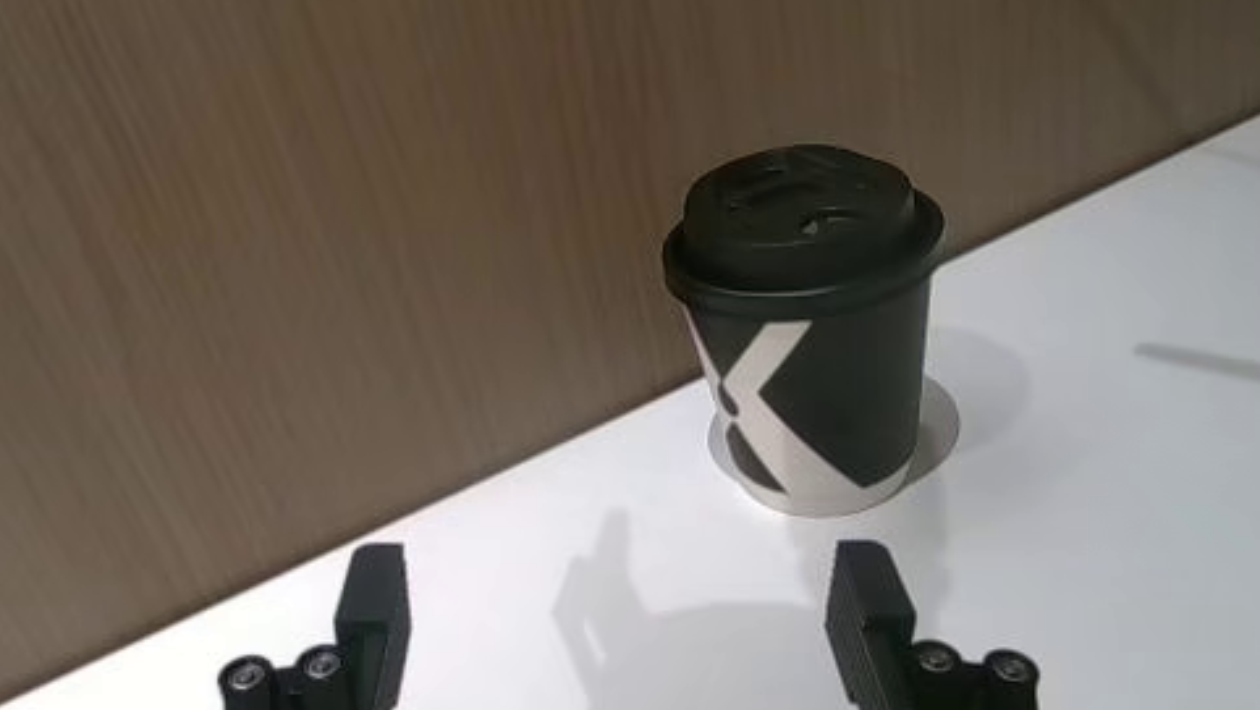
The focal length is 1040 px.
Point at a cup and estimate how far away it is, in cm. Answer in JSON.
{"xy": [802, 252], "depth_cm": 29.6}
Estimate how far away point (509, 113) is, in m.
0.367
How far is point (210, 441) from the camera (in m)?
0.361
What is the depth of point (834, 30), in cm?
41.7
